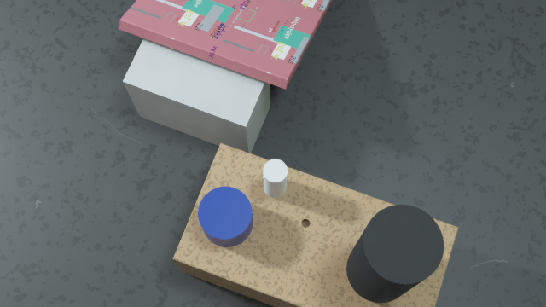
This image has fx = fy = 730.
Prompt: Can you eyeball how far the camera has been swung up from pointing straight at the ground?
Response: 17°.

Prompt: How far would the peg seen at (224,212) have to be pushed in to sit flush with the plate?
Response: 0.8 inches.

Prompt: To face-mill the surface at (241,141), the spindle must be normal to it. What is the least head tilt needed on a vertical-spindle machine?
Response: 90°.

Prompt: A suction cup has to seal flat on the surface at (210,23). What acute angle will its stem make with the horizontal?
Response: 62°.

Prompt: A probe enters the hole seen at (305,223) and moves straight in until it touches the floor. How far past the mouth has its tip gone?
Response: 0.2 inches.

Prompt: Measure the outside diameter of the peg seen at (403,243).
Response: 1.2 inches.

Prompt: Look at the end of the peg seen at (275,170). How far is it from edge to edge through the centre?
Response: 0.4 inches.

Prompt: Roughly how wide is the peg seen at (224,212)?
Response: 1.0 inches.

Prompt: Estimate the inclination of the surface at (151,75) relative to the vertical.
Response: 90°.

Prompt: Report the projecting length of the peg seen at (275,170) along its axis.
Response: 1.1 inches.

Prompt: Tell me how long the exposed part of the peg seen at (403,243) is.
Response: 2.6 inches.

